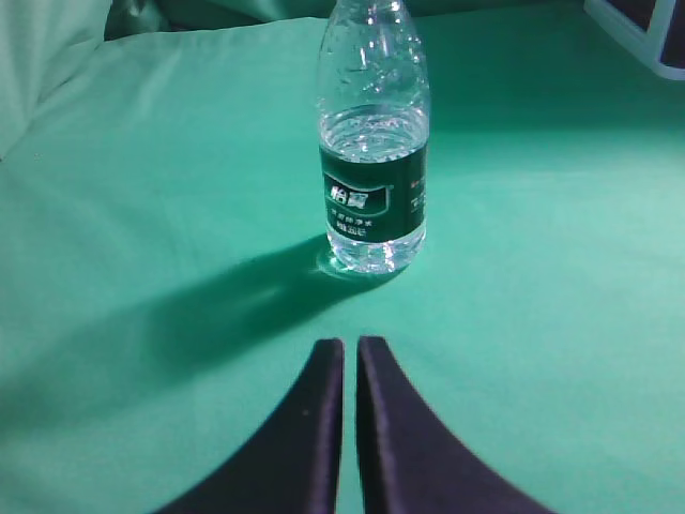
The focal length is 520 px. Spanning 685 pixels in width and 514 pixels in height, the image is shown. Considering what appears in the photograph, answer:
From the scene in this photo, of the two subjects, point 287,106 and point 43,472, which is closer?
point 43,472

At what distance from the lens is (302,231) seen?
14.24 inches

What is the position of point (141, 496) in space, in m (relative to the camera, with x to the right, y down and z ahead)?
(-0.087, 0.112, 0.231)

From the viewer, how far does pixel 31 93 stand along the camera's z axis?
0.52 meters

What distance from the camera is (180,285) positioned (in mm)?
330

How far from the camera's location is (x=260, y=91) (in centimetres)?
54.3

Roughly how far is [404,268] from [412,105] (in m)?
0.11

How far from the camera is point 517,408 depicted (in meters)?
0.25

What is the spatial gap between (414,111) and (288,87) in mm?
314

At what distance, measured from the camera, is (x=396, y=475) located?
6.8cm

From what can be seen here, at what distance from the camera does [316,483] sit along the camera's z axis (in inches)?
2.58

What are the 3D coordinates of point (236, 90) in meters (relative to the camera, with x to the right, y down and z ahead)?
(-0.110, -0.154, 0.547)

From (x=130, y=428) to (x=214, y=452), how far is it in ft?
0.15

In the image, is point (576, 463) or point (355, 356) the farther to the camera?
point (576, 463)

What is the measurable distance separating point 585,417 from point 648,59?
43.2 centimetres

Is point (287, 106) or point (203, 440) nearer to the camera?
point (203, 440)

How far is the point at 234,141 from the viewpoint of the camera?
1.524 ft

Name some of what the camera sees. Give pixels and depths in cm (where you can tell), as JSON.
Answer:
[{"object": "clear water bottle", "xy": [374, 151]}, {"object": "green cloth", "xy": [140, 214], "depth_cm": 39.0}]
